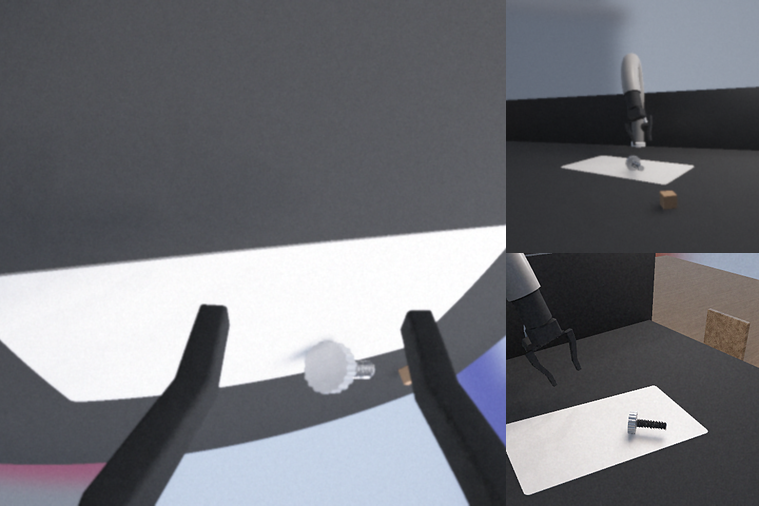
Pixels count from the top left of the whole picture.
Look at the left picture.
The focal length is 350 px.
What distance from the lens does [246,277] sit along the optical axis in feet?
0.642

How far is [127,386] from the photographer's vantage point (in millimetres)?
300

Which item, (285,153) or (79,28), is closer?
(79,28)

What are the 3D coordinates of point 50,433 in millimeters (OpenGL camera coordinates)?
(-325, -284, -435)

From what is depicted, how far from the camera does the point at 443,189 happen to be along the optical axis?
0.564 ft

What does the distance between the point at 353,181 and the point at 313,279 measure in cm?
7.7

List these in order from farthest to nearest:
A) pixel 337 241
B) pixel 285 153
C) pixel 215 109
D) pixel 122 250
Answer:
pixel 337 241 > pixel 122 250 > pixel 285 153 > pixel 215 109

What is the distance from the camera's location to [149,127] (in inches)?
4.43

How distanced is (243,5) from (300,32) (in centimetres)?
2.0

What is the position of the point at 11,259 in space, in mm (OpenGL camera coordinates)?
(-120, -3, -144)

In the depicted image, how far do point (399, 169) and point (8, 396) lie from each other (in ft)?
1.340

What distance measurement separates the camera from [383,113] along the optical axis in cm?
12.6

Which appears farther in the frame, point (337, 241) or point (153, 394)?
point (153, 394)

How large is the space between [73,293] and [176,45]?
5.51 inches

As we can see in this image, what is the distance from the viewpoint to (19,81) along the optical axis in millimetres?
85

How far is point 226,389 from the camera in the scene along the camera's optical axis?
368 millimetres

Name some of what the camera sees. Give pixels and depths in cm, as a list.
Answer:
- cube [405,374]: 49.4 cm
- bolt [334,367]: 28.3 cm

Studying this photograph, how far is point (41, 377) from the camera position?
0.257 meters
